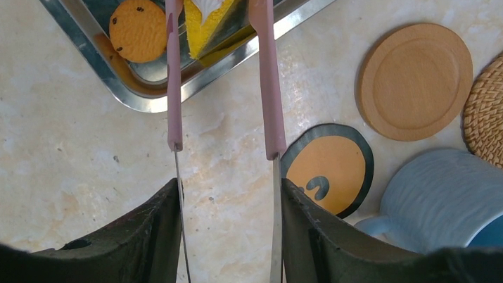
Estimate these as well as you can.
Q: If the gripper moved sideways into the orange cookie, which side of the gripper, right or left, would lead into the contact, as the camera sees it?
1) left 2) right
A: 1)
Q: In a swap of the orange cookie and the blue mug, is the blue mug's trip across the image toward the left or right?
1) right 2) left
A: 2)
